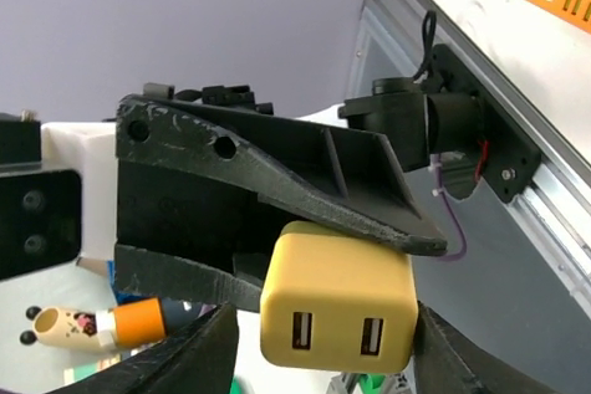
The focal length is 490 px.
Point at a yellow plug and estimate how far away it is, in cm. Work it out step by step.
Location: (337, 306)
Opposite edges: (264, 288), (417, 316)
Apparent size = √((417 - 264)² + (316 - 288)²) = 156 px
Real size ≈ 4.0 cm
Distance = focal length · real size / apparent size = 490 · 4.0 / 156 = 12.6 cm
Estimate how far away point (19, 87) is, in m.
0.615
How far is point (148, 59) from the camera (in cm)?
64.9
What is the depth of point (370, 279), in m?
0.131
